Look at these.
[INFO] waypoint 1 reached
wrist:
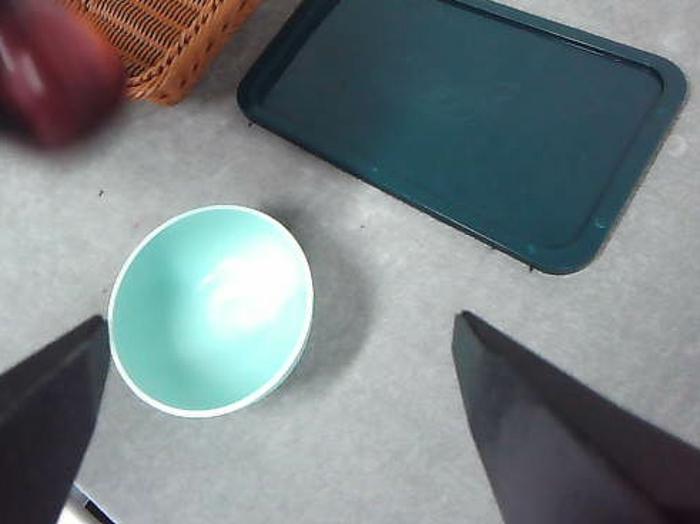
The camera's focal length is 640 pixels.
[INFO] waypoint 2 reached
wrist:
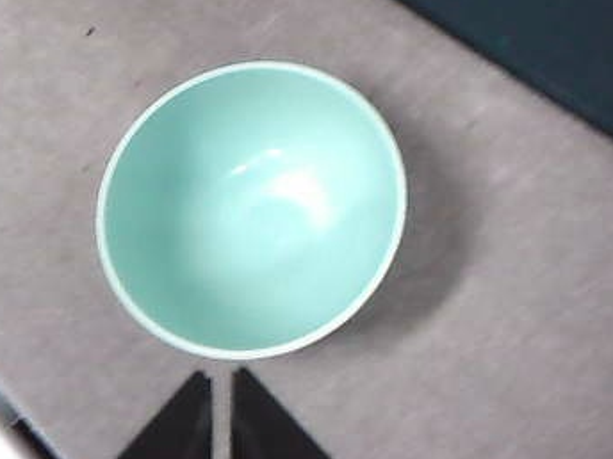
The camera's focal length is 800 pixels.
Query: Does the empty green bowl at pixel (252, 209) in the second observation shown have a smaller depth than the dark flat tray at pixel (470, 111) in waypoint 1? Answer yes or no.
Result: yes
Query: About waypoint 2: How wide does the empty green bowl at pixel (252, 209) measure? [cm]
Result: 12.0 cm
